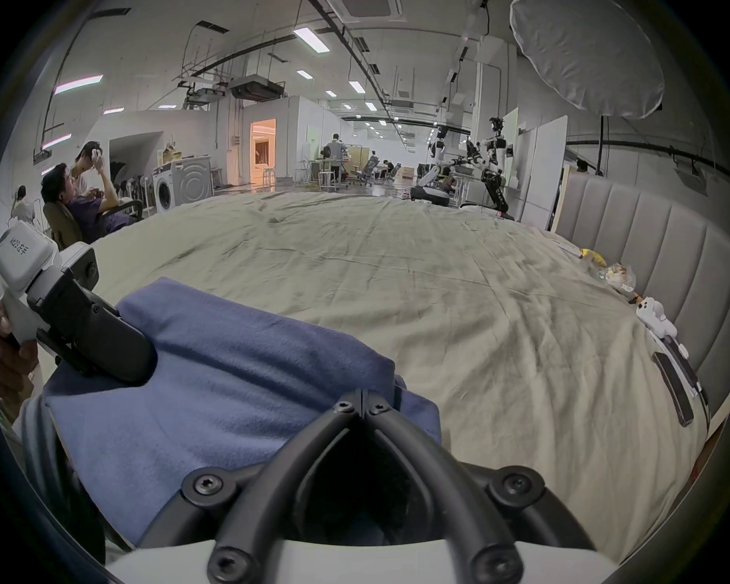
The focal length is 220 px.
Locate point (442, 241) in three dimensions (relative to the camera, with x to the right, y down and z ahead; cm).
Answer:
(16.2, -10.6, 44.4)

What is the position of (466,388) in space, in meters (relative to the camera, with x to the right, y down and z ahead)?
(0.076, 0.072, 0.147)

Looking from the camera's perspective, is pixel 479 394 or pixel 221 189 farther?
pixel 221 189

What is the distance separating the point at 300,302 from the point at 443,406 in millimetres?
163

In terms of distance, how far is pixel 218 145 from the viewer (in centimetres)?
507.3

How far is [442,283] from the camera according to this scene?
0.932 ft

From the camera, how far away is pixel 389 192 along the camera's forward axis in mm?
5075

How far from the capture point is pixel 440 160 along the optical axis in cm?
329.8

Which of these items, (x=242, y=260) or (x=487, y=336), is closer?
(x=487, y=336)

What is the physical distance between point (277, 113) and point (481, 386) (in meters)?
8.137

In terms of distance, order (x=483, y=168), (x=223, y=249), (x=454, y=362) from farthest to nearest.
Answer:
(x=483, y=168), (x=223, y=249), (x=454, y=362)

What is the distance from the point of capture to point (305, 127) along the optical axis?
18.509 ft

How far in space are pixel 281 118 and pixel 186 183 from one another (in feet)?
18.052

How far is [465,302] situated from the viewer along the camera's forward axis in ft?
0.817

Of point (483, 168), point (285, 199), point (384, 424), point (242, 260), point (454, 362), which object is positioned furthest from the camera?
point (483, 168)

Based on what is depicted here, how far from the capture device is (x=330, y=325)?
7.75 inches

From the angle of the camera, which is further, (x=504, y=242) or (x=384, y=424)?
(x=504, y=242)

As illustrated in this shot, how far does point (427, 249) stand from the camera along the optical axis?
0.390 meters

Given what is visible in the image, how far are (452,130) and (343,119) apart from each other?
3.410m

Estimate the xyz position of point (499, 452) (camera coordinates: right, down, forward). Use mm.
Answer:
(86, 101, 101)

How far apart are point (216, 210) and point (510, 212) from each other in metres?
4.006

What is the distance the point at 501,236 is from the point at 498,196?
2300 mm

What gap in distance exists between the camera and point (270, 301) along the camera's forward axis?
220 millimetres
